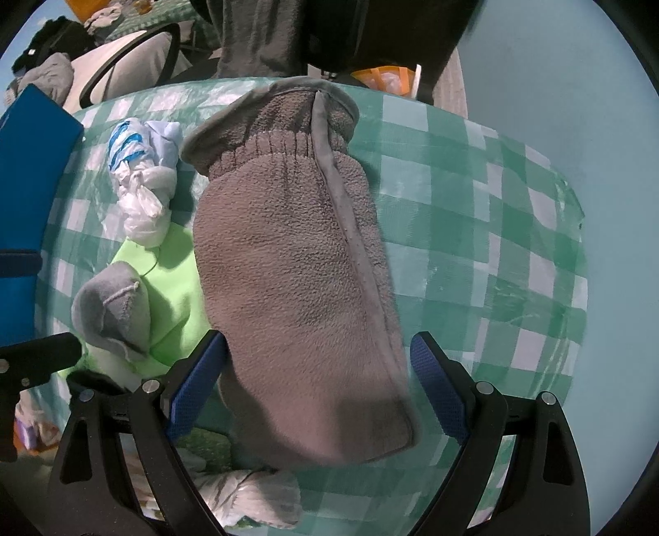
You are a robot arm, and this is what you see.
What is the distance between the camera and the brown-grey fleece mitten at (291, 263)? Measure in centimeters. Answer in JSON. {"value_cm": 9.8}
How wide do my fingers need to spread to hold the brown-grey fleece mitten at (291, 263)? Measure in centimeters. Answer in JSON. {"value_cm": 8.5}
